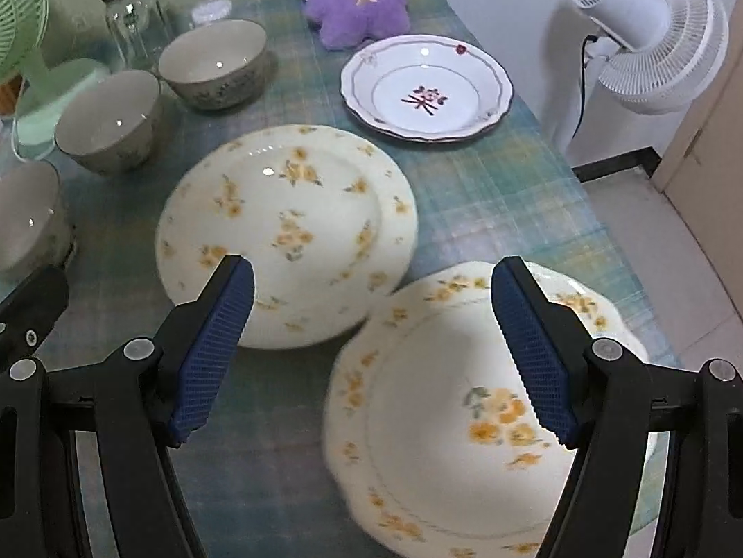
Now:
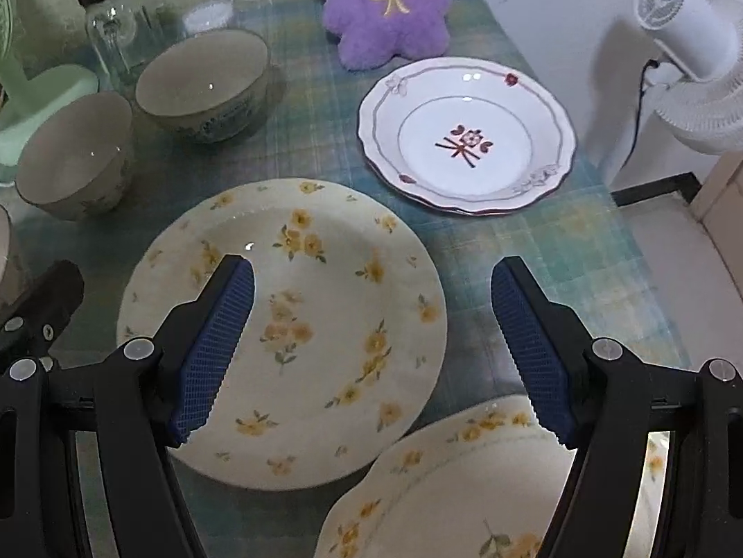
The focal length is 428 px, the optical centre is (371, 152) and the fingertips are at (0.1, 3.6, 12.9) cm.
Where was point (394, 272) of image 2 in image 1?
[374, 183]
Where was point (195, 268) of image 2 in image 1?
[218, 197]
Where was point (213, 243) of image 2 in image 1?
[231, 177]
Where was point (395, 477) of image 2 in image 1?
[387, 330]
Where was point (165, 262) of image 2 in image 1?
[193, 193]
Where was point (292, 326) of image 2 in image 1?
[297, 233]
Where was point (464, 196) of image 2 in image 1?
[426, 132]
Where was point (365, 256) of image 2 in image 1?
[351, 176]
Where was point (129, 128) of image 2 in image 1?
[157, 94]
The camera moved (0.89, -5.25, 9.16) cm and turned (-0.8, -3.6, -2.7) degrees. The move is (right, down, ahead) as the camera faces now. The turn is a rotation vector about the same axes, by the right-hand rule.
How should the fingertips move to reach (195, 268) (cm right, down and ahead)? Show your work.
Match in image 1: (218, 197)
Lens distortion: too large to triangulate
Depth by eye ≈ 27.1 cm
Right of the camera ≈ -12.2 cm
Down from the camera ≈ 8.0 cm
Offset = (right, down, depth) − fingertips = (-12.2, 8.0, 27.1) − (0.1, 3.6, 12.9) = (-12.3, 4.4, 14.2) cm
Between the fingers? no
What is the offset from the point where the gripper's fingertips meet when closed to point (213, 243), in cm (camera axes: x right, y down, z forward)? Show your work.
Match in image 1: (231, 177)
Lens distortion: too large to triangulate
Depth by eye ≈ 28.1 cm
Right of the camera ≈ -11.1 cm
Down from the camera ≈ 6.4 cm
Offset = (right, down, depth) − fingertips = (-11.1, 6.4, 28.1) − (0.1, 3.6, 12.9) = (-11.2, 2.8, 15.2) cm
Between the fingers? no
